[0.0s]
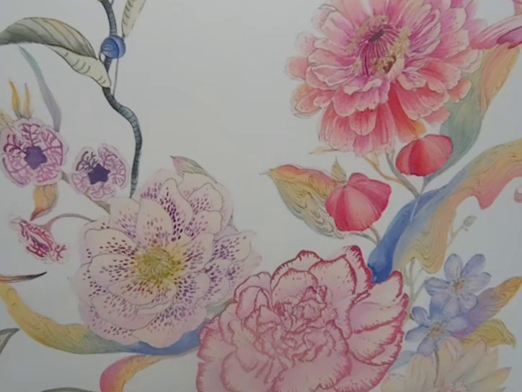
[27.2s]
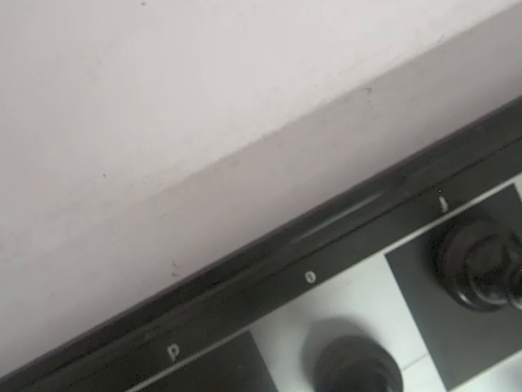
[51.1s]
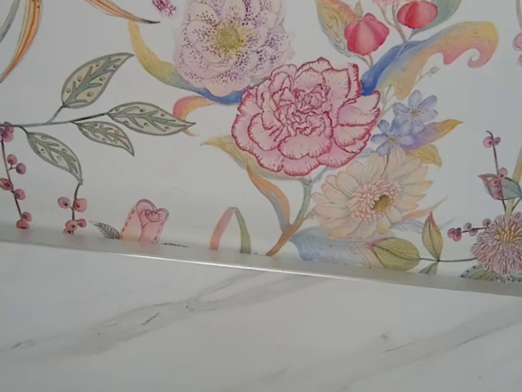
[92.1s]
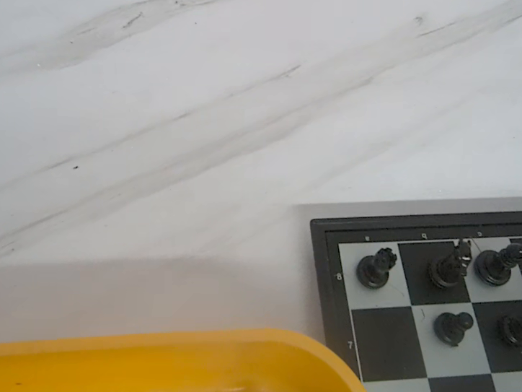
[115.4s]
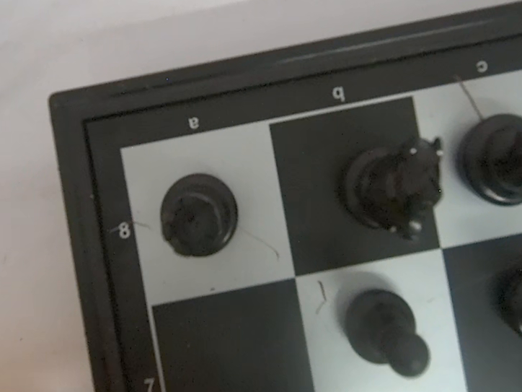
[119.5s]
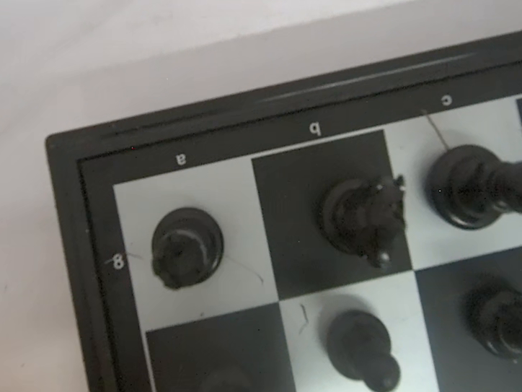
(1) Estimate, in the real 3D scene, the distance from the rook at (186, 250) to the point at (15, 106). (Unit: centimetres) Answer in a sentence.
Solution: The segment joining the rook at (186, 250) and the point at (15, 106) has a length of 7.7 cm.
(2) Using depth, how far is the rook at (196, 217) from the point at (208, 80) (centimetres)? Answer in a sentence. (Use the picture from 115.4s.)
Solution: Measured point to point, the rook at (196, 217) and the point at (208, 80) are 3.1 cm apart.
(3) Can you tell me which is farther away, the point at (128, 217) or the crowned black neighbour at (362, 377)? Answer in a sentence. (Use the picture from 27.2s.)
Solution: Depth comparison of the point at (128, 217) and the crowned black neighbour at (362, 377): the farther is the point at (128, 217).
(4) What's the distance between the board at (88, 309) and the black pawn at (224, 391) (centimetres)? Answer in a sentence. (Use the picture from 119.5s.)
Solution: distance from the board at (88, 309) to the black pawn at (224, 391) is roughly 3.9 cm
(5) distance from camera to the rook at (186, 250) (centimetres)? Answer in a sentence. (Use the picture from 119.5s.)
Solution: The rook at (186, 250) appears at a camera distance of 10.4 cm.
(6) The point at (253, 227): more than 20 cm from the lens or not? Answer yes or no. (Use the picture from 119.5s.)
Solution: no
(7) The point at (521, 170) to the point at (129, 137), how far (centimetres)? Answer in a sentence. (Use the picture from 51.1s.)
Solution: distance from the point at (521, 170) to the point at (129, 137) is roughly 45.7 cm
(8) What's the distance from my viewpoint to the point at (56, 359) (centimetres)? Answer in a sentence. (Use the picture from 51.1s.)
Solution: The distance between the camera and the point at (56, 359) comes out to 42.4 cm.
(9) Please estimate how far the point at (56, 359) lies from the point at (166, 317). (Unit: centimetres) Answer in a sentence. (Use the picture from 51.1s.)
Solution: A straight line from the point at (56, 359) to the point at (166, 317) would be 10.6 cm long.
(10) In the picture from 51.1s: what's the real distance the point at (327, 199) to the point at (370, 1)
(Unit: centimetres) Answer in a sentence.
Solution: The point at (327, 199) and the point at (370, 1) are 21.5 cm apart.
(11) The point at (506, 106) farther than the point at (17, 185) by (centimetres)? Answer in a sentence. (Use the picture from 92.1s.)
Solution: Behind the point at (17, 185), at a greater camera distance, sits the point at (506, 106), by 7.3 cm.
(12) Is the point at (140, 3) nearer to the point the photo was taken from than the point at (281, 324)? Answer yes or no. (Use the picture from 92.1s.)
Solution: no
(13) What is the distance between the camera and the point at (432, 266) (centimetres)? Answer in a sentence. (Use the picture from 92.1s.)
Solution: The point at (432, 266) sits 29.1 cm from the camera.
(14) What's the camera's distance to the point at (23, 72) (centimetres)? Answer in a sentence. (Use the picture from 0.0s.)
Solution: The point at (23, 72) appears at a camera distance of 26.0 cm.
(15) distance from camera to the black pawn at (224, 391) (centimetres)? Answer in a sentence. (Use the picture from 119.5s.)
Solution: The depth of the black pawn at (224, 391) is 12.2 cm.
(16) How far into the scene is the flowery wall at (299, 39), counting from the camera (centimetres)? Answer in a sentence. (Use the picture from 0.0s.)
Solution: The estimated depth of the flowery wall at (299, 39) from the camera is 28.5 cm.
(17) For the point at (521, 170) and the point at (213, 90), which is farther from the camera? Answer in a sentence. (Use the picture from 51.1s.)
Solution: From the camera's viewpoint, the farther of the point at (521, 170) and the point at (213, 90) is the point at (521, 170).
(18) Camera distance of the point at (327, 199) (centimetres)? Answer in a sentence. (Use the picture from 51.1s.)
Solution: Along the camera's viewing axis, the point at (327, 199) is 58.5 cm out.
